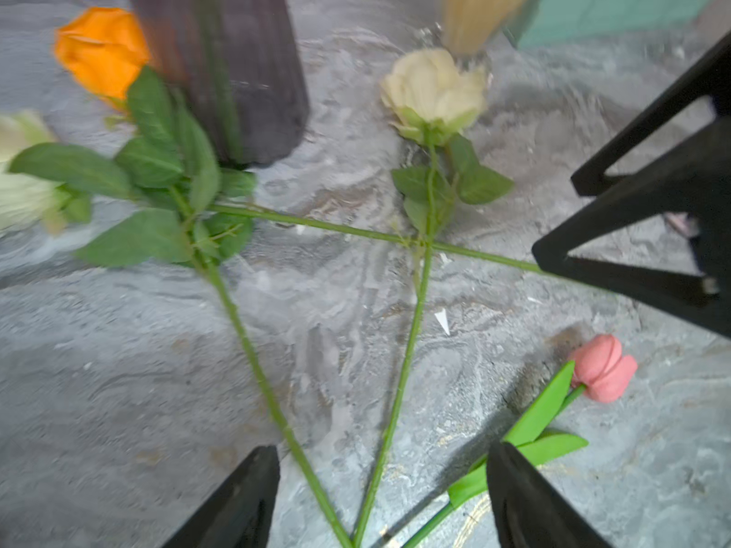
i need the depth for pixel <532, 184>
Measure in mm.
About 285mm
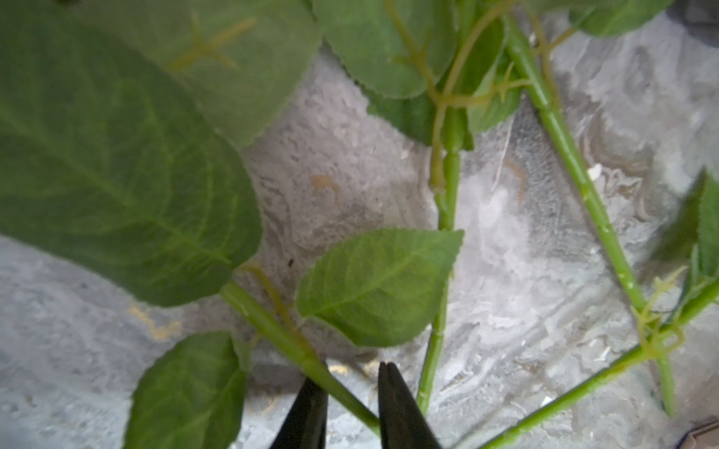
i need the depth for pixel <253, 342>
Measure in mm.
About 77mm
